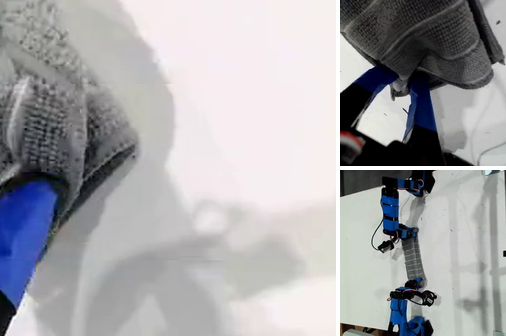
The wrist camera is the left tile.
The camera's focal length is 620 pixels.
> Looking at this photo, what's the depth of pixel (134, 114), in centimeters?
Its depth is about 16.7 centimeters.
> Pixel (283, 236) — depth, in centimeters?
Maybe 16.9 centimeters.
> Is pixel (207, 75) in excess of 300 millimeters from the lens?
No.
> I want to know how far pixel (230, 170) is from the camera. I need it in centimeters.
16.7 centimeters, roughly.
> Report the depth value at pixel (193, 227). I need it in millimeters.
Somewhere near 173 millimeters.
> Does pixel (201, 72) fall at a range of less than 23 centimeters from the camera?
Yes.
